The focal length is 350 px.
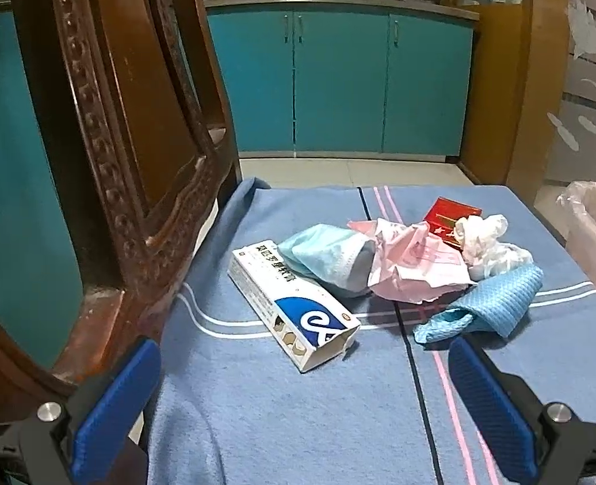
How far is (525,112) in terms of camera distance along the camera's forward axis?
105.7 cm

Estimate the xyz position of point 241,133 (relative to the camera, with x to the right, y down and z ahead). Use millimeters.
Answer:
(-267, -513, 1611)

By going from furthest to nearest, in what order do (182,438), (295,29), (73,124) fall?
(295,29) → (182,438) → (73,124)

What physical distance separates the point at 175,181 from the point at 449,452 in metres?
0.261

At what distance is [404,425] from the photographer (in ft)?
0.638

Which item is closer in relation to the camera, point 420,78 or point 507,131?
point 507,131

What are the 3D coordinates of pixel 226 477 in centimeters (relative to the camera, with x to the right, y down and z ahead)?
(-4.2, 13.6, 17.0)

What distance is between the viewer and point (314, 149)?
165.2cm

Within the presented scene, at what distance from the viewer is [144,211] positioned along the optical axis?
19.6 cm

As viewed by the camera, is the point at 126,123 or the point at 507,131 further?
the point at 507,131

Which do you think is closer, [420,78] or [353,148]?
[420,78]

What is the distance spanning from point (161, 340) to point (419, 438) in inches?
6.76

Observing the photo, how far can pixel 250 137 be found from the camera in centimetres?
162.6

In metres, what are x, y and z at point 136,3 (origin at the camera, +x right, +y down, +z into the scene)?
(-0.116, -0.169, 0.191)

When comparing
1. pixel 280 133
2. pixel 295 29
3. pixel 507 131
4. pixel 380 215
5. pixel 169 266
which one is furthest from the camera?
pixel 280 133

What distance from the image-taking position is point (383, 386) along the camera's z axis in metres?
0.221

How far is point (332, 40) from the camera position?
1.356 meters

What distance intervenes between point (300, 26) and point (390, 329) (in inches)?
57.19

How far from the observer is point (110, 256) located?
0.158 meters

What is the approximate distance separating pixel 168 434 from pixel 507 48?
157.1 cm

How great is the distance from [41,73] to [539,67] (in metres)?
1.358

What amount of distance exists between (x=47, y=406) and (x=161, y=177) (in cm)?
18.7

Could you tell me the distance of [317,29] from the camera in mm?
1327
